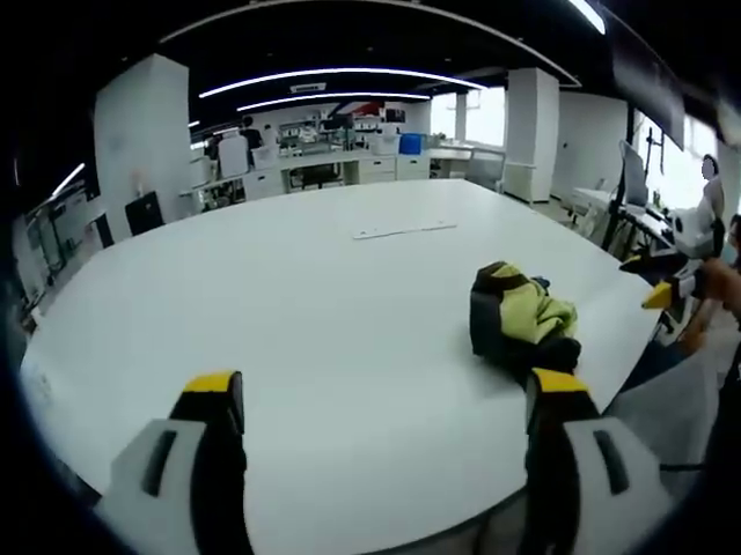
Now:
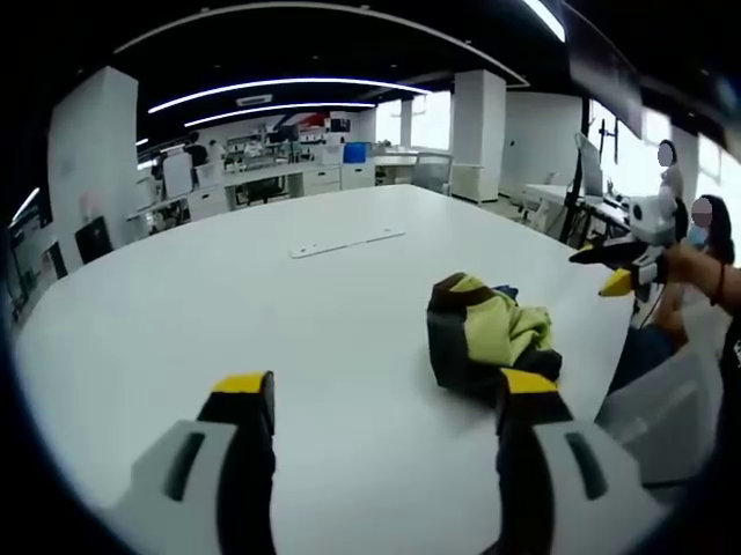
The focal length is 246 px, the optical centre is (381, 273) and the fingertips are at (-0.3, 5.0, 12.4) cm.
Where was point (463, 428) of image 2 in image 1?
[492, 392]
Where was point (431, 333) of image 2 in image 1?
[472, 309]
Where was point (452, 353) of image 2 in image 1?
[488, 327]
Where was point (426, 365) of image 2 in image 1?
[466, 336]
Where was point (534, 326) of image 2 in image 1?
[559, 314]
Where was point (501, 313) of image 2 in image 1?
[532, 298]
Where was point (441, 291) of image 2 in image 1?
[484, 275]
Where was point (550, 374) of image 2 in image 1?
[570, 362]
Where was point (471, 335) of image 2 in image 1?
[505, 314]
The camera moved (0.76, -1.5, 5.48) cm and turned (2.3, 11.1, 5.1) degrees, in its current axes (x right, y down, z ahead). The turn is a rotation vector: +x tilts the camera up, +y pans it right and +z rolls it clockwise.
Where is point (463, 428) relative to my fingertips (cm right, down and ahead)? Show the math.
Match in image 1: (492, 392)
Lens distortion: too large to triangulate
Depth ≈ 20.0 cm
Right of the camera ≈ 8.3 cm
Down from the camera ≈ 15.6 cm
Offset = (right, down, depth) − fingertips = (8.3, 15.6, 20.0) − (-0.3, 5.0, 12.4) = (8.6, 10.6, 7.6) cm
Between the fingers? no
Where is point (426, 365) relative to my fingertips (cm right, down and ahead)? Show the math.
Match in image 1: (466, 336)
Lens distortion: too large to triangulate
Depth ≈ 27.6 cm
Right of the camera ≈ 5.4 cm
Down from the camera ≈ 11.1 cm
Offset = (right, down, depth) − fingertips = (5.4, 11.1, 27.6) − (-0.3, 5.0, 12.4) = (5.7, 6.1, 15.2) cm
Between the fingers? no
